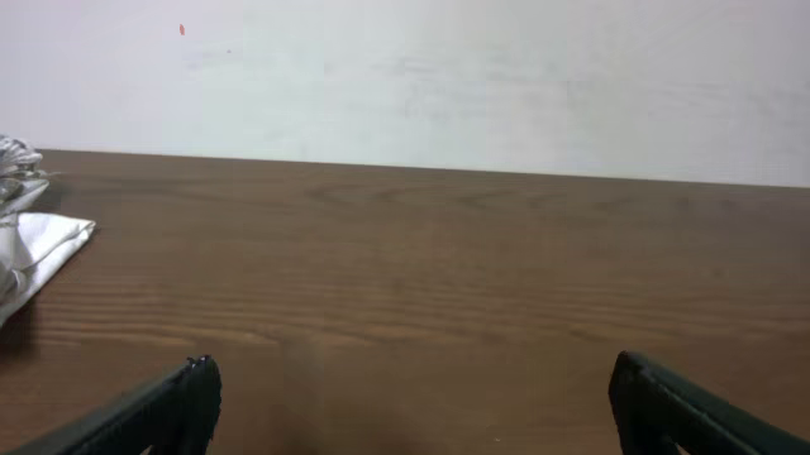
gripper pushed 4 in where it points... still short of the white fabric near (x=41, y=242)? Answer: yes
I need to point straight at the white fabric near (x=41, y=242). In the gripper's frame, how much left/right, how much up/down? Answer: Move the gripper 328 mm to the left and 99 mm down.
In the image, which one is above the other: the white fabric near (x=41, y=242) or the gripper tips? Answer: The white fabric near (x=41, y=242) appears above the gripper tips in the image.
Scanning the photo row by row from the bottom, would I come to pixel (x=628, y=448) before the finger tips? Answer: Yes.
